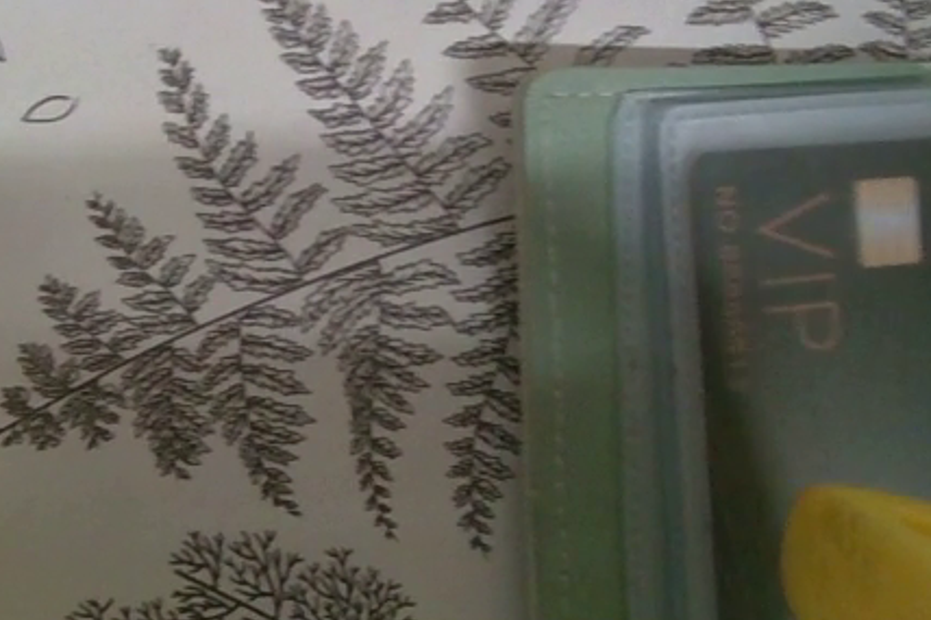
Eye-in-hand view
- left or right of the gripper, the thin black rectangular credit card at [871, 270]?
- right
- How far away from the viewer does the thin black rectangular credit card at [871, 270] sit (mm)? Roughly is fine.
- 106 mm
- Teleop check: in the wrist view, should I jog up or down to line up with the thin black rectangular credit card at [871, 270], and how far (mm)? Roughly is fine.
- up 20 mm
